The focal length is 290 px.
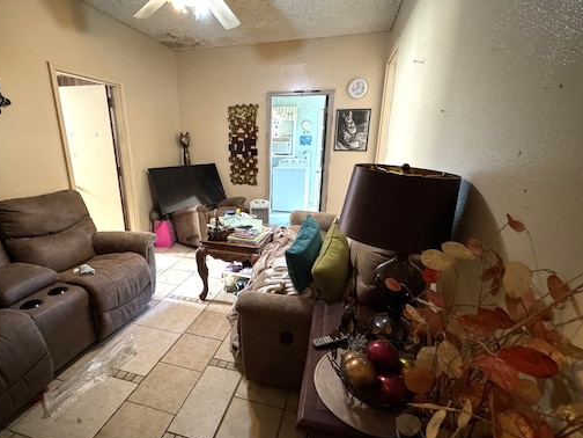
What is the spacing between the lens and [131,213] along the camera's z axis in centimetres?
337

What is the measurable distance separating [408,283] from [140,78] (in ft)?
12.5

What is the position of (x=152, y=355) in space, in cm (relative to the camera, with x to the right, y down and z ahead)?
(-94, 91, 179)

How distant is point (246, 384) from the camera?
1632 millimetres

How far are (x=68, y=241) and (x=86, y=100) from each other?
1.91 meters

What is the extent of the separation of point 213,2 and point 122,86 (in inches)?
67.5

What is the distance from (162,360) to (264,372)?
2.30 ft

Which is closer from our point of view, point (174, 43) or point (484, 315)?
point (484, 315)

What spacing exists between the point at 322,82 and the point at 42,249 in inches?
139

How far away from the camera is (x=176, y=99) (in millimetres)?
4189

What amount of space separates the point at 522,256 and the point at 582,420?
39 cm

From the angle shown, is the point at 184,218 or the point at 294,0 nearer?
the point at 294,0

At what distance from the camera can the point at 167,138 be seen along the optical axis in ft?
13.1

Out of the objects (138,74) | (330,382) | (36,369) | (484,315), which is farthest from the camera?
(138,74)

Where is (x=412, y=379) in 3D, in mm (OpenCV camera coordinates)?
(197, 269, 496)

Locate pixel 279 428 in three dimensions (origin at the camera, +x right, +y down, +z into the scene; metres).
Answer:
(-0.07, 1.04, 1.39)

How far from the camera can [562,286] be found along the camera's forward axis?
0.47m

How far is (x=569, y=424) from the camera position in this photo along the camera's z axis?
409mm

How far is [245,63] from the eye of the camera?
3967mm

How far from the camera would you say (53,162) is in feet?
7.68

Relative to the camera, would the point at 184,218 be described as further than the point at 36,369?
Yes

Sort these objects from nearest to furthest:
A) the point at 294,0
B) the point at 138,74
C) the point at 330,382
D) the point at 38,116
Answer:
the point at 330,382, the point at 38,116, the point at 294,0, the point at 138,74

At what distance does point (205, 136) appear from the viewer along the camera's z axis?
4.27 m
